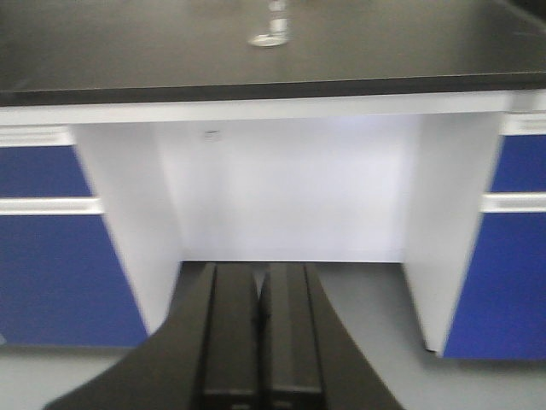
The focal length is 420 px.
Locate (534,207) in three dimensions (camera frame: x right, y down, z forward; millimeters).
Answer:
(430, 33, 673)

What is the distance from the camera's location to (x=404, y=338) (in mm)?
1112

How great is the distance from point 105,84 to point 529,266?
0.77 m

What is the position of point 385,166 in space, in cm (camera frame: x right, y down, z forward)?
(30.9, -5.1, 106.7)

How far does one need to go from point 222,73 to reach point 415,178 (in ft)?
2.00

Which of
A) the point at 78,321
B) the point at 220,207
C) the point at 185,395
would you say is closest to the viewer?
the point at 185,395

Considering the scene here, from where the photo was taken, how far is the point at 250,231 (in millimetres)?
1253

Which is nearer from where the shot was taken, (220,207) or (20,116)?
(20,116)

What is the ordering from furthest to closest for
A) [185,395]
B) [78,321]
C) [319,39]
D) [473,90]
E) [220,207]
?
[220,207] > [78,321] > [319,39] > [473,90] > [185,395]

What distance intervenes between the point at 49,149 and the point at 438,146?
0.73 m

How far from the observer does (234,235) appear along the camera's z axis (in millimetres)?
1273

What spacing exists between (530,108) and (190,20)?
1.996ft

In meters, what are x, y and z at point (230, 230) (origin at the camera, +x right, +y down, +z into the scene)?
(-0.097, 0.132, 1.259)

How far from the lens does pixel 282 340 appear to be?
0.08 meters

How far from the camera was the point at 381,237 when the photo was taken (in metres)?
1.21

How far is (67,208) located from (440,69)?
0.65 m

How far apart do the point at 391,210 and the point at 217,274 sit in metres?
1.11

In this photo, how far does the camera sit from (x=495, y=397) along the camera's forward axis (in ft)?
3.24

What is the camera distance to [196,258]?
4.368 ft

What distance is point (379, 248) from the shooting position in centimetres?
124.7

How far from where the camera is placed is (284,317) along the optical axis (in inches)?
3.54

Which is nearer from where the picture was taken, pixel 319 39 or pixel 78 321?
pixel 319 39

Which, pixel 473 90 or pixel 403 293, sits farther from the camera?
pixel 403 293
